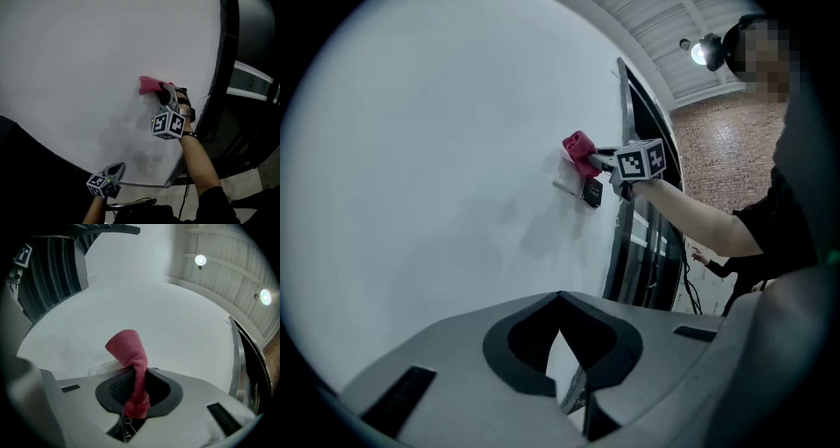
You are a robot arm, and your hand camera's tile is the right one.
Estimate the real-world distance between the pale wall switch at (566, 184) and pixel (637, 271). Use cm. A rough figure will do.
approximately 110 centimeters

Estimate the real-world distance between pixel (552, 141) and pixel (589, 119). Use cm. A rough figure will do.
approximately 24 centimeters

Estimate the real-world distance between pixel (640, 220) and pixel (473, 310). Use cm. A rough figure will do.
approximately 123 centimeters

